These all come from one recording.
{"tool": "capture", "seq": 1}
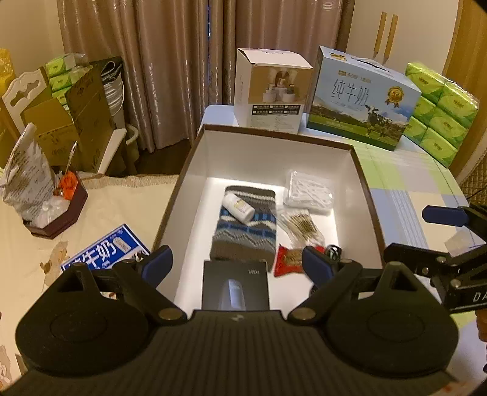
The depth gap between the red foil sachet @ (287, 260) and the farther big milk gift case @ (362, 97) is 14.9 cm.
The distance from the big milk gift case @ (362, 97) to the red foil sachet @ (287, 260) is 42.1 cm.
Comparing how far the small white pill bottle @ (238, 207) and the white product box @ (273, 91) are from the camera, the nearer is the small white pill bottle.
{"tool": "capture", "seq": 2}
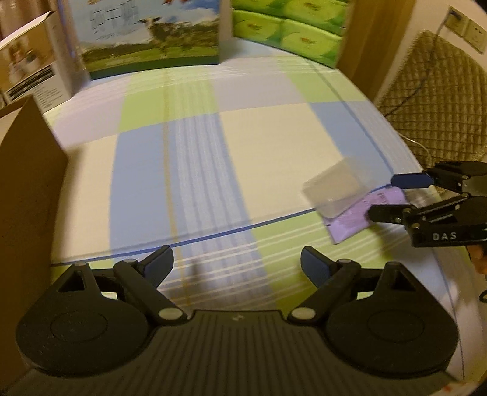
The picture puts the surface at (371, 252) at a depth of 21.0 cm.
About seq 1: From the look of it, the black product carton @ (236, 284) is 24.9 cm from the camera.
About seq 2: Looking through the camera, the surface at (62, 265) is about 18.0 cm away.
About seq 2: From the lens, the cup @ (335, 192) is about 24.4 cm away.
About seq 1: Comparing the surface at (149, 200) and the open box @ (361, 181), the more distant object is the surface at (149, 200).
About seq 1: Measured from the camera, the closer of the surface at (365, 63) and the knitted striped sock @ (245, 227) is the knitted striped sock @ (245, 227).
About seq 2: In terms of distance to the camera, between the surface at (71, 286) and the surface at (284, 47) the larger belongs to the surface at (284, 47).
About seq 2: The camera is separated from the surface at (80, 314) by 4.9 cm.
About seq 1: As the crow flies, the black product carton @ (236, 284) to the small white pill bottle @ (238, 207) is 11.8 cm.
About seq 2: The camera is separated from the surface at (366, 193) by 24.9 cm.
